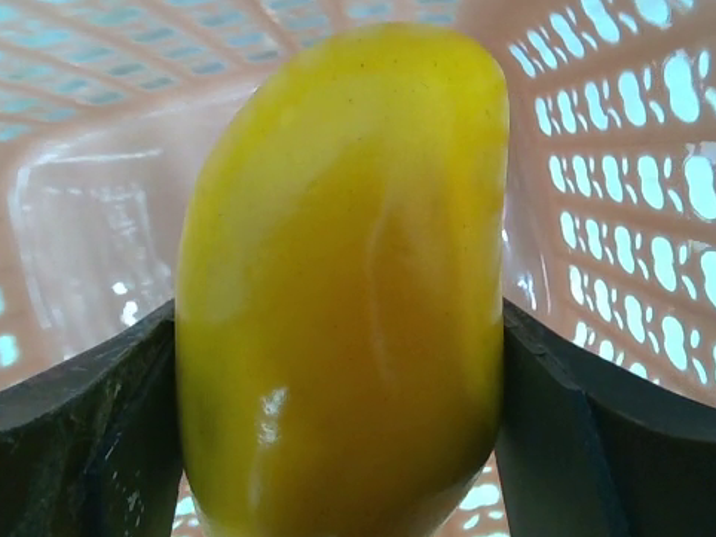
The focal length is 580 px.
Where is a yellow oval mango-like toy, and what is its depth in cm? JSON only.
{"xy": [339, 310], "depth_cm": 9.4}
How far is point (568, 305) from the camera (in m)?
0.228
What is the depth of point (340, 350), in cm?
9.4
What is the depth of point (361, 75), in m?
0.098
